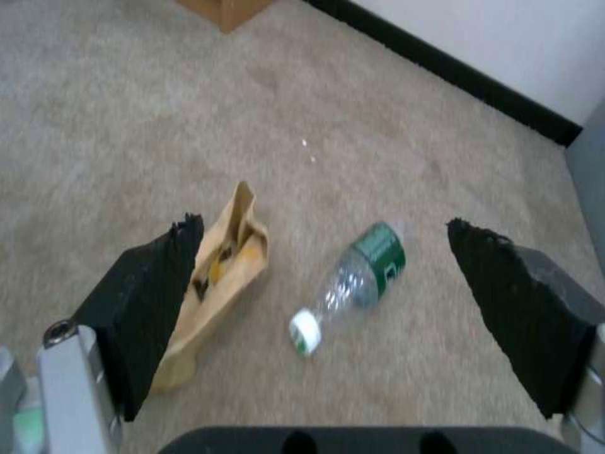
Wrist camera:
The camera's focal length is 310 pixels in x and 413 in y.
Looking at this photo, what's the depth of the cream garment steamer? This photo doesn't show any cream garment steamer.
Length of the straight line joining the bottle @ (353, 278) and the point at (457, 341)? ~160 mm.
